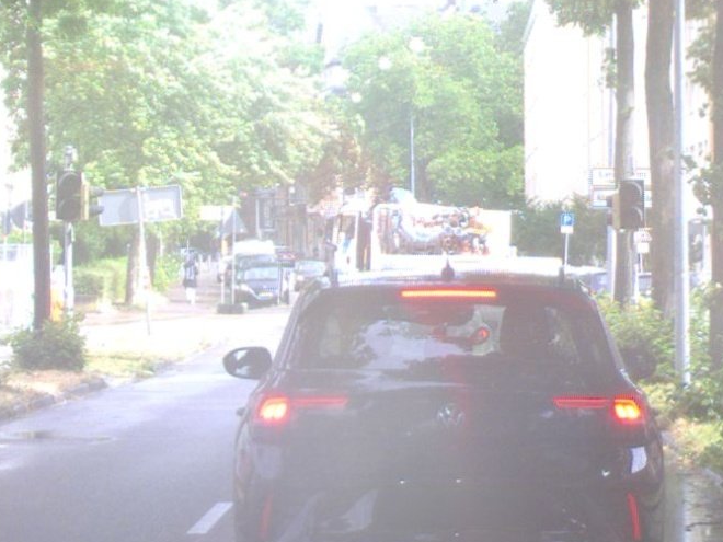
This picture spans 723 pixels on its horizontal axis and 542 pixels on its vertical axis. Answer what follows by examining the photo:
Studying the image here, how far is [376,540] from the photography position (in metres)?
14.6

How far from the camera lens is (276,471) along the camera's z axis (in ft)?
48.1

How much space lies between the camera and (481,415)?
14693 millimetres

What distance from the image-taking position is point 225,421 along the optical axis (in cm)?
1473
